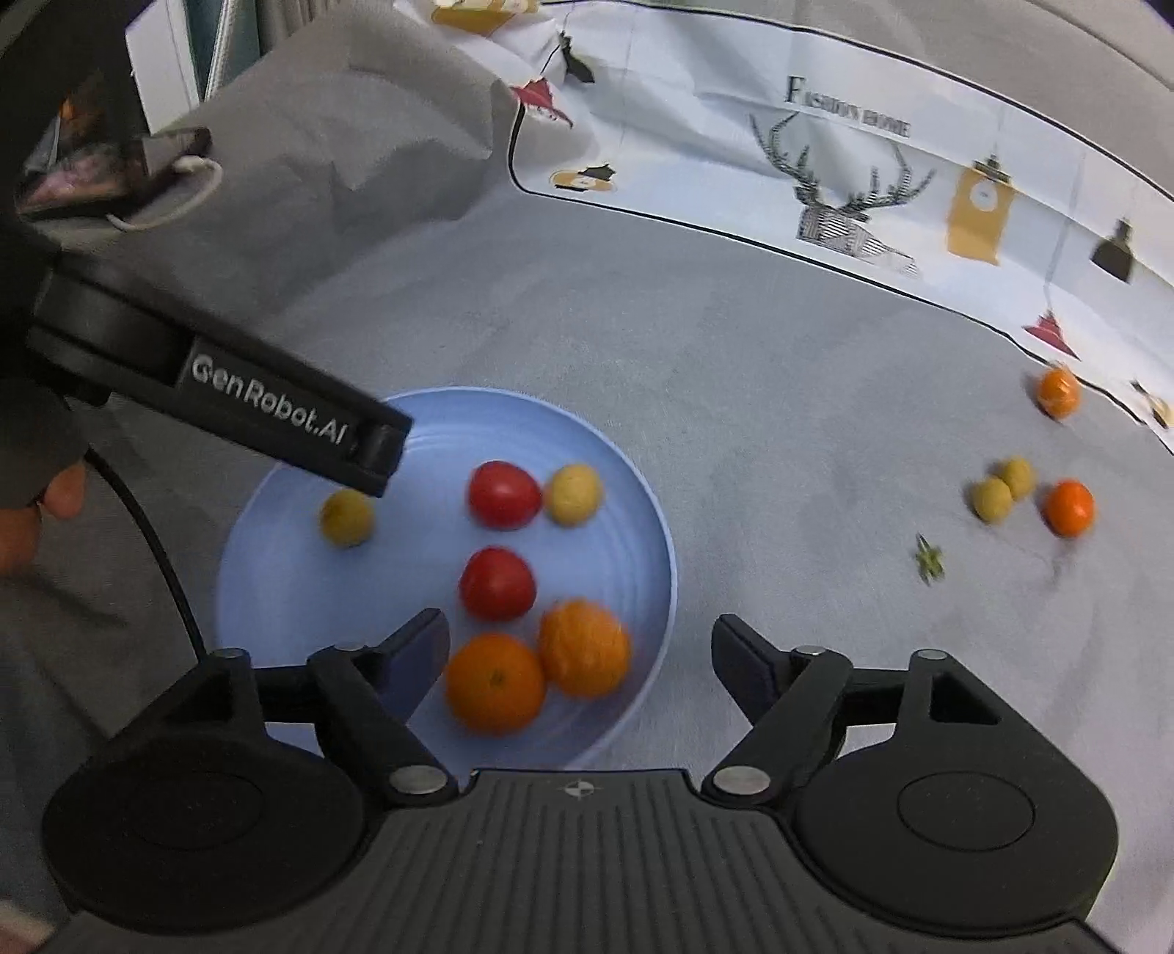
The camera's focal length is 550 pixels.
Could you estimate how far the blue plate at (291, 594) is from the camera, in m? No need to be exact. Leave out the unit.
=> 0.22
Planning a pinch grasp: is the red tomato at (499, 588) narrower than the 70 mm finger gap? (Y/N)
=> Y.
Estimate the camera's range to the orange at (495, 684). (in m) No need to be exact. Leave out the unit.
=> 0.18
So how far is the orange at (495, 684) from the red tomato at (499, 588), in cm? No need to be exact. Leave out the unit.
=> 4
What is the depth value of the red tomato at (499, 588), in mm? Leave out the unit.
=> 214
